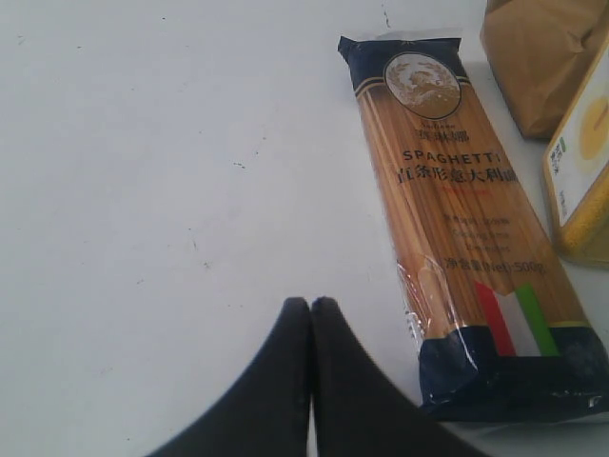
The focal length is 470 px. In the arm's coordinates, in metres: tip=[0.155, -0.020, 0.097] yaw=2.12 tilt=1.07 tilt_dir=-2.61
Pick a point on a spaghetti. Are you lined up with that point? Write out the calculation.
Spaghetti: at (447, 208)
Where the gripper would land if lowered straight down: (296, 450)
Offset right in the picture ~ 0.069 m
Offset up in the picture ~ 0.091 m
Picture right, in the arm's axes = (cos(yaw), sin(yaw)) = (cos(2.12), sin(2.12)) = (-0.522, 0.853)
Picture up, in the arm's axes = (-sin(yaw), cos(yaw)) = (-0.853, -0.522)
Move = offset right * picture right + offset up * picture up = 0.069 * (-0.522, 0.853) + 0.091 * (-0.853, -0.522) = (-0.114, 0.011) m
Goal = tip + move = (0.155, -0.020) + (-0.114, 0.011) = (0.041, -0.009) m
Length of the move = sqrt((-0.114)**2 + 0.011**2) = 0.115 m
Lined up (within 0.02 m)? 0.115 >= 0.02, so no
